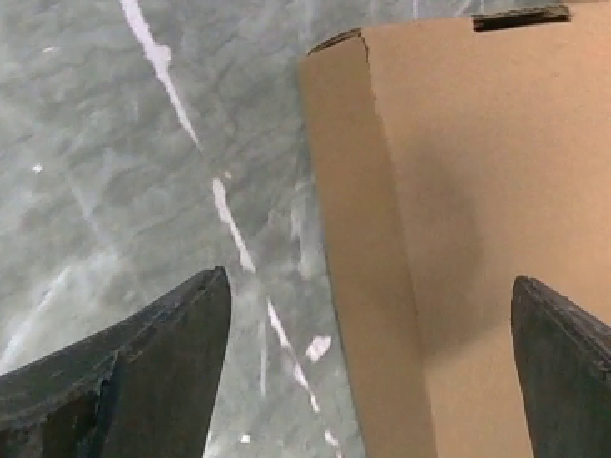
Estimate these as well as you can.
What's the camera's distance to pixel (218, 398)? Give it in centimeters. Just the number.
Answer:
20.7
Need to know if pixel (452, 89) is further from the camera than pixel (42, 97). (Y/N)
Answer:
N
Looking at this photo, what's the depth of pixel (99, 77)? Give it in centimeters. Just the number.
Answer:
18.8
